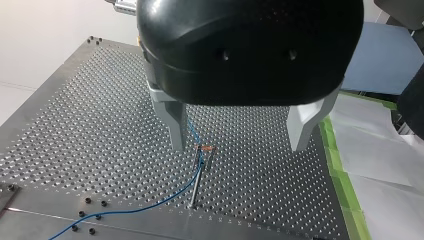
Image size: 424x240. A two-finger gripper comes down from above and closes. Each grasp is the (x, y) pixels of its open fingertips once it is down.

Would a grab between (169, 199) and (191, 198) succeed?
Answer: No

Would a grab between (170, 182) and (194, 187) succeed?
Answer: No

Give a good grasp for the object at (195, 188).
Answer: [[188, 189], [202, 193]]

